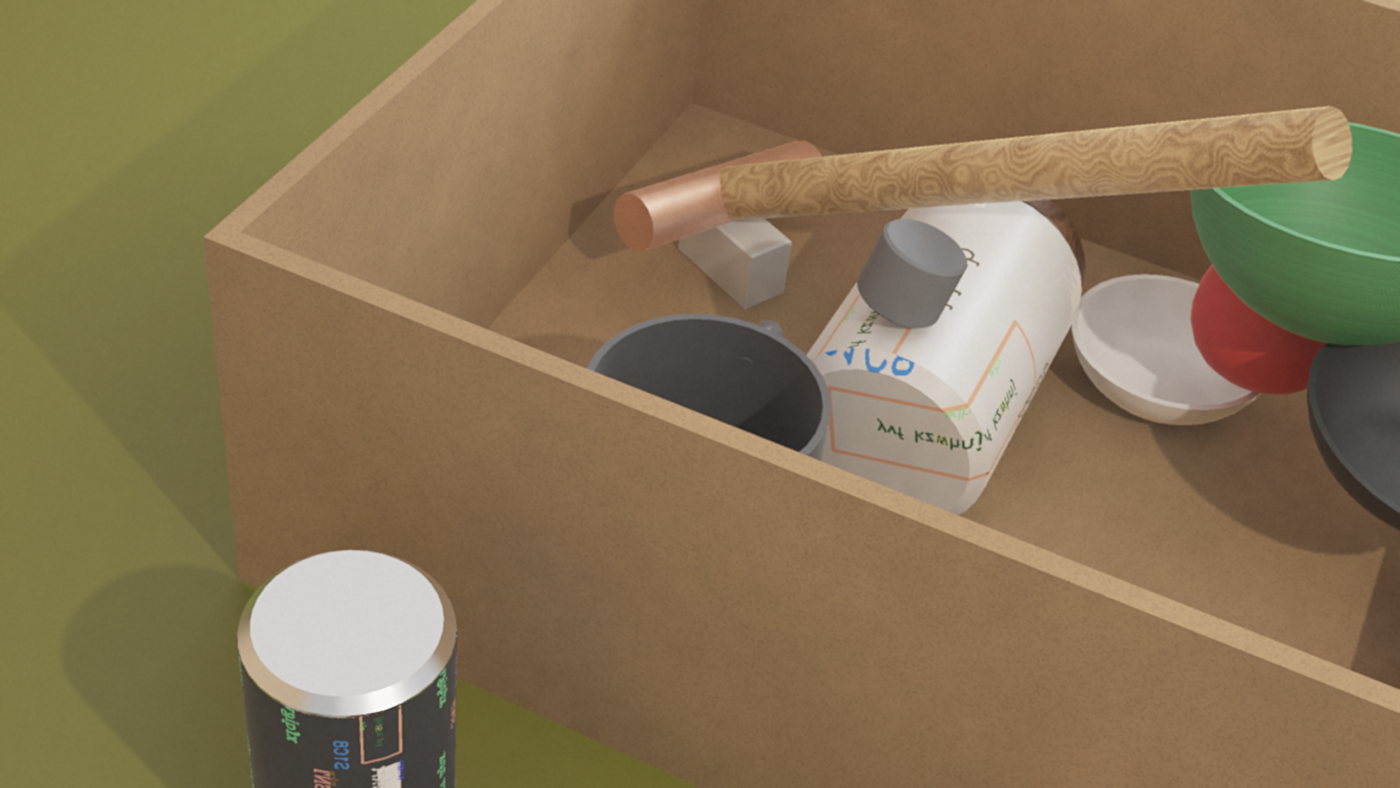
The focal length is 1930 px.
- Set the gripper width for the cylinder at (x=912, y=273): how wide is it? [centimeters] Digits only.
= 3.5
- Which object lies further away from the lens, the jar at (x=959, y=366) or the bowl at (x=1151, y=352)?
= bowl
